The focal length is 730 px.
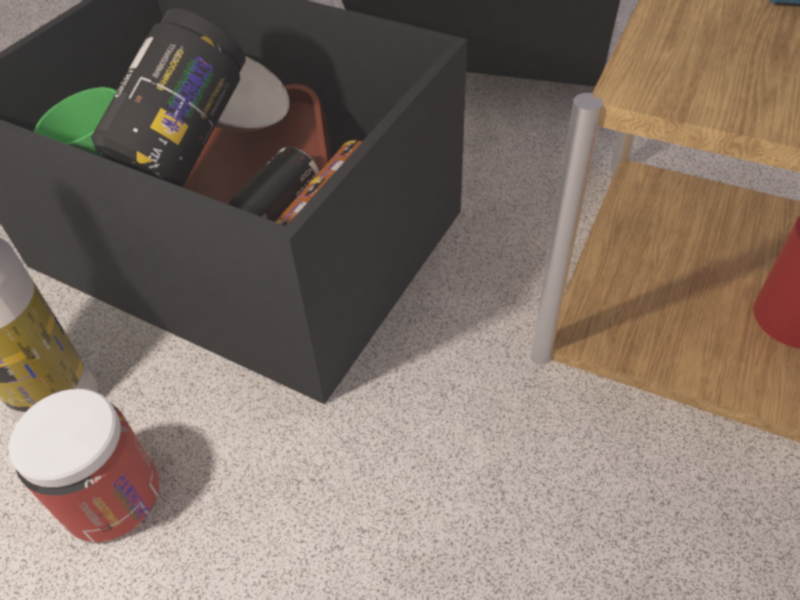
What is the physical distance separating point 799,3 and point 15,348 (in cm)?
67.4

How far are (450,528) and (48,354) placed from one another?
14.62 inches

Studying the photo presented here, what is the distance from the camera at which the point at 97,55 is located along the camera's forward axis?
796 mm

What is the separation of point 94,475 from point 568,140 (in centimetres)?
42.6

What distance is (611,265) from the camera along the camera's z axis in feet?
2.518

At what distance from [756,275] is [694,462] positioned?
231 mm

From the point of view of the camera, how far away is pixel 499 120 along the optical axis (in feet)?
3.176

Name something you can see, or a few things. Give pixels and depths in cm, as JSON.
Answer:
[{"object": "laptop", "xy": [515, 33], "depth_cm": 92.0}]

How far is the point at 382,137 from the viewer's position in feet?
1.967

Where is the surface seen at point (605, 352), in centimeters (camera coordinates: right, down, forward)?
(19.7, 5.0, 69.5)

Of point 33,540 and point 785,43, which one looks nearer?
point 785,43

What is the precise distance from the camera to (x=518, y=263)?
2.619ft

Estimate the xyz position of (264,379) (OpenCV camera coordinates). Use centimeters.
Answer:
(-13.2, 7.8, 71.1)

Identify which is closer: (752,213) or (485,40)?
(752,213)

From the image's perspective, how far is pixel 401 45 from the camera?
718 mm

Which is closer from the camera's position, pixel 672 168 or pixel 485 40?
pixel 672 168

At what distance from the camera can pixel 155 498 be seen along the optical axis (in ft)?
2.046

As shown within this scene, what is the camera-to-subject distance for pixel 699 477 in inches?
24.69
